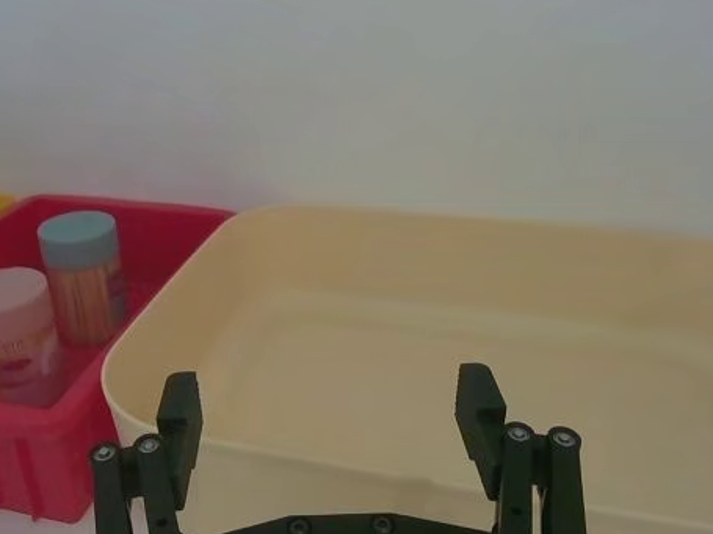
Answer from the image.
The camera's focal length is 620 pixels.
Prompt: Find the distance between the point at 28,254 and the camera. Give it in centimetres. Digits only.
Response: 45.2

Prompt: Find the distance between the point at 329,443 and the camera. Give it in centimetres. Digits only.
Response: 34.5

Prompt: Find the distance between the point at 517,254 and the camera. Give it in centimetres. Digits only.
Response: 44.3

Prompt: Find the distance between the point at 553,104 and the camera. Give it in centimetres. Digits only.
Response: 40.1

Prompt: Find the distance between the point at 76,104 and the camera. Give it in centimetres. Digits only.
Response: 45.8

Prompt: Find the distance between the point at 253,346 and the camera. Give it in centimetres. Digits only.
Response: 41.4

